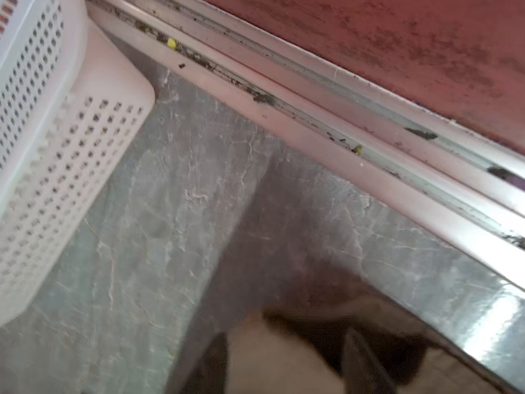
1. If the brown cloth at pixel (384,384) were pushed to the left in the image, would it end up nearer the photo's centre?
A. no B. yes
B
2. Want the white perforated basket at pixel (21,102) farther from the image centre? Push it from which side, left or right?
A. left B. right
B
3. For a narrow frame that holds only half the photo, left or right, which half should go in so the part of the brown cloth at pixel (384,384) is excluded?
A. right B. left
B
